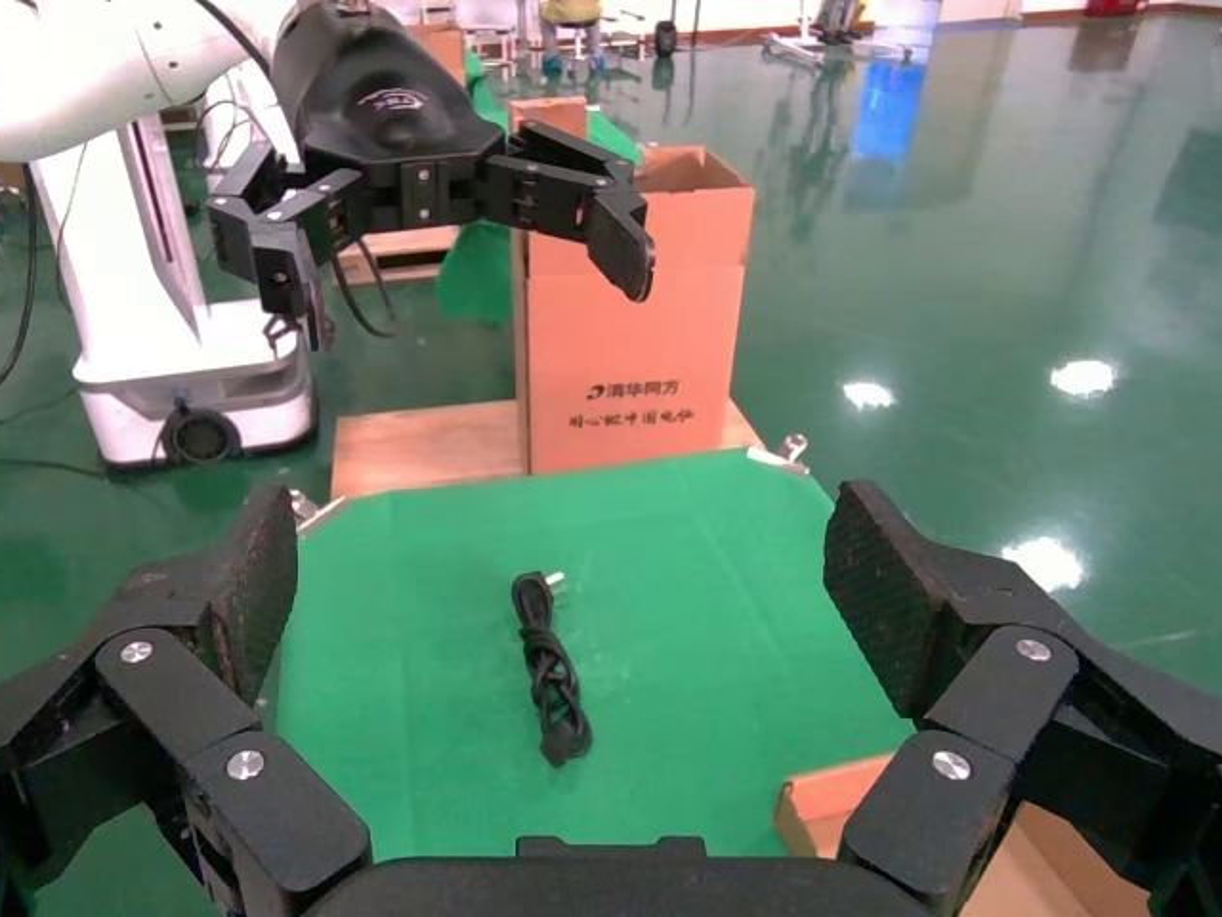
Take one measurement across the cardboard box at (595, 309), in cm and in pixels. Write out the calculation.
Actual span ≈ 42.4 cm
Opposite edges: (517, 311), (740, 307)
Span in the image = √((740 − 517)² + (311 − 307)²) = 223 px
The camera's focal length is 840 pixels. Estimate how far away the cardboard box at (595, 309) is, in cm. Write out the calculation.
Depth = focal length × actual span / span in the image = 840 × 42.4 / 223 = 159.7 cm
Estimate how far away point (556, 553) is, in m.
0.871
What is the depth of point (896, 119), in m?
4.507
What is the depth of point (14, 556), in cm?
198.5
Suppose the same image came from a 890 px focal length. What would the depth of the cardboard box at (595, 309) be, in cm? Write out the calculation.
Depth = focal length × actual span / span in the image = 890 × 42.4 / 223 = 169.2 cm
